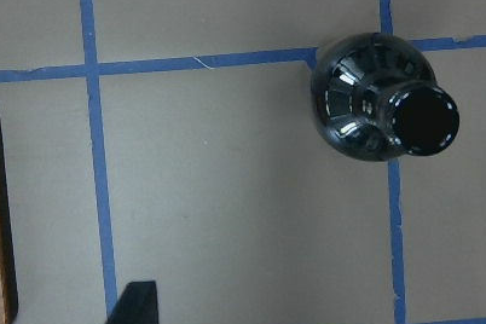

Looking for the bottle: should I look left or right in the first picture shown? Right.
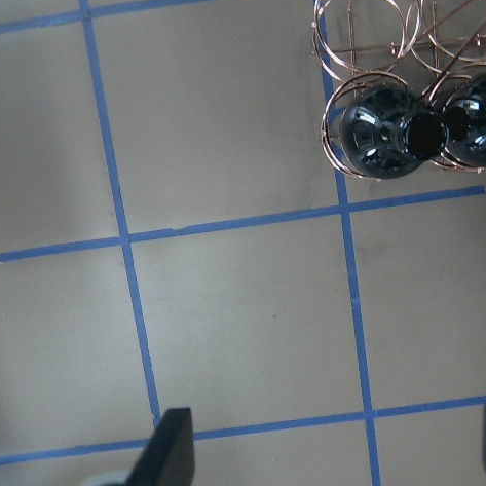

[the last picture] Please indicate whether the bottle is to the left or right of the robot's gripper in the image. Right.
